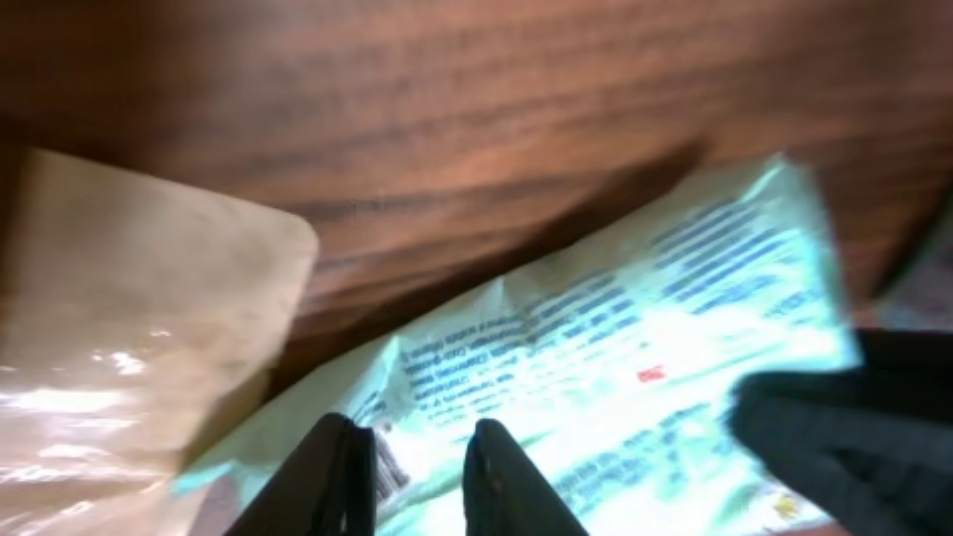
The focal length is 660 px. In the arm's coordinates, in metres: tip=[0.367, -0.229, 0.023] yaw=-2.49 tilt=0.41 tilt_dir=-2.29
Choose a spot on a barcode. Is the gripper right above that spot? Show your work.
Barcode: pixel (389, 476)
Going straight down, the gripper lands at: (352, 361)
Offset right in the picture ≈ 0.003 m
Offset up in the picture ≈ -0.019 m
Picture right, in the arm's axes = (cos(yaw), sin(yaw)) = (cos(-2.49), sin(-2.49)) = (-0.795, -0.606)
Picture up, in the arm's axes = (-sin(yaw), cos(yaw)) = (0.606, -0.795)
Move = offset right · picture right + offset up · picture up = 0.003 · (-0.795, -0.606) + (-0.019) · (0.606, -0.795) = (-0.014, 0.013) m
Goal = tip + move = (0.367, -0.229) + (-0.014, 0.013) = (0.353, -0.216) m
Length of the move = √((-0.014)² + 0.013²) = 0.019 m
Lined up (within 0.02 m)? 0.019 < 0.02, so yes
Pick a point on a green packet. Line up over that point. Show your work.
Green packet: pixel (595, 348)
Going straight down, the gripper lands at: (352, 361)
Offset right in the picture ≈ 0.040 m
Offset up in the picture ≈ 0.002 m
Picture right, in the arm's axes = (cos(yaw), sin(yaw)) = (cos(-2.49), sin(-2.49)) = (-0.795, -0.606)
Picture up, in the arm's axes = (-sin(yaw), cos(yaw)) = (0.606, -0.795)
Move = offset right · picture right + offset up · picture up = 0.040 · (-0.795, -0.606) + 0.002 · (0.606, -0.795) = (-0.031, -0.026) m
Goal = tip + move = (0.367, -0.229) + (-0.031, -0.026) = (0.336, -0.255) m
Length of the move = √((-0.031)² + (-0.026)²) = 0.040 m
Lined up to begin with (within 0.02 m)? 0.040 ≥ 0.02, so no
